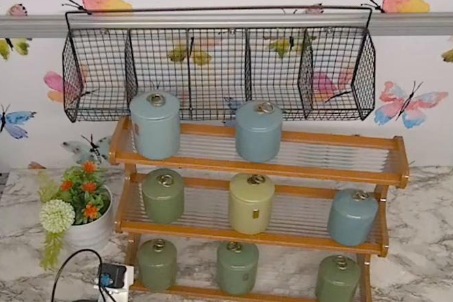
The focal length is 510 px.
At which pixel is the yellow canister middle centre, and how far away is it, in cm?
(251, 193), 88.1 cm
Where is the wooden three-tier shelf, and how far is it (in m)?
(302, 228), 0.969 m
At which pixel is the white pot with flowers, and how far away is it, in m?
(79, 218), 1.011 m
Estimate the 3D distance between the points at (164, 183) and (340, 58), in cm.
42.5
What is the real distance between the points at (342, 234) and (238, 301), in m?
0.253
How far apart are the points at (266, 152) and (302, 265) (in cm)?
31.6
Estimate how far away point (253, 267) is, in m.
0.962
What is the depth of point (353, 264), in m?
0.970
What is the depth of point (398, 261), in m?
1.087
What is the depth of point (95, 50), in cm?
97.2
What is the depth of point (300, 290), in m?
1.036
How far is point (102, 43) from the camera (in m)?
0.964
